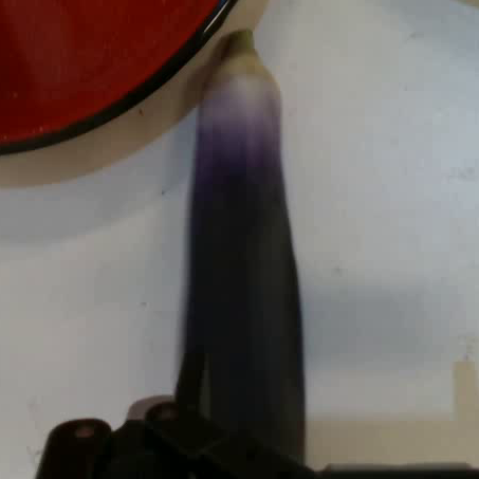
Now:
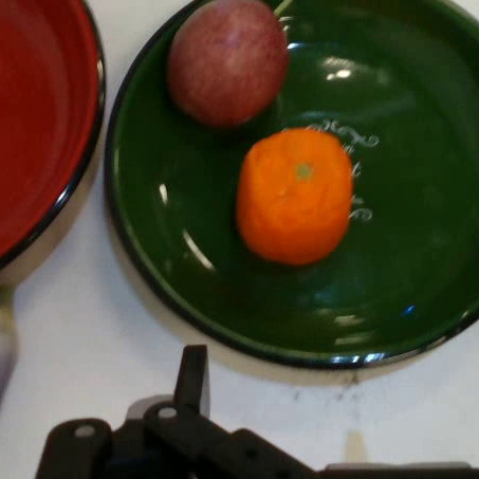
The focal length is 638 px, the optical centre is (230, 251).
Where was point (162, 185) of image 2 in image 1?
out of view
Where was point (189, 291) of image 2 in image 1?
out of view
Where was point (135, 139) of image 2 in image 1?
out of view
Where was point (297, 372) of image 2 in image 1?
out of view
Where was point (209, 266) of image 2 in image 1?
out of view
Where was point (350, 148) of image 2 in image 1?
out of view
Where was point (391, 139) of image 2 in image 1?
out of view
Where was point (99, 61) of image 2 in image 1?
out of view
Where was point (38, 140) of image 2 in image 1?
out of view
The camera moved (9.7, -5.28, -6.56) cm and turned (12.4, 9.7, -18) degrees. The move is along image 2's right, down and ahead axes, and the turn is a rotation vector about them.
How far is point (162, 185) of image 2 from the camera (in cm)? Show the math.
Match in image 1: out of view, so can't triangulate
Depth ≈ 35.2 cm
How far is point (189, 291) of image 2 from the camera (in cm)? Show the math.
Match in image 1: out of view, so can't triangulate
Depth ≈ 32.0 cm
